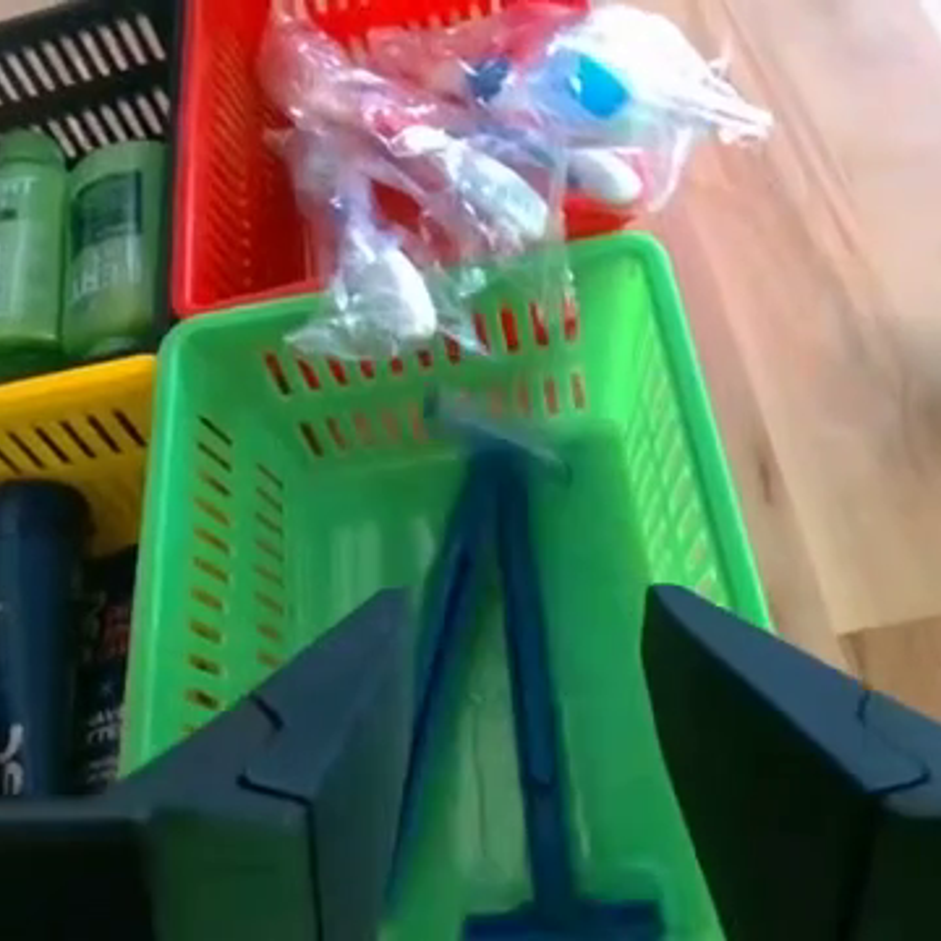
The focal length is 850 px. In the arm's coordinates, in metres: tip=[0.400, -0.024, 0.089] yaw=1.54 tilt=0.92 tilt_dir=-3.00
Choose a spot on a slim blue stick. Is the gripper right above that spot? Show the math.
Slim blue stick: pixel (534, 686)
Where the gripper would land: (603, 758)
Error right in the picture ≈ -0.012 m
Error up in the picture ≈ 0.015 m
Picture right, in the arm's axes = (cos(yaw), sin(yaw)) = (cos(1.54), sin(1.54)) = (0.031, 1.000)
Picture up, in the arm's axes = (-sin(yaw), cos(yaw)) = (-1.000, 0.031)
Move = error right × picture right + error up × picture up = -0.012 × (0.031, 1.000) + 0.015 × (-1.000, 0.031) = (-0.015, -0.012) m
Goal = tip + move = (0.400, -0.024) + (-0.015, -0.012) = (0.385, -0.036) m
Distance to move = √((-0.015)² + (-0.012)²) = 0.019 m
Lined up (within 0.02 m)? 0.019 < 0.02, so yes
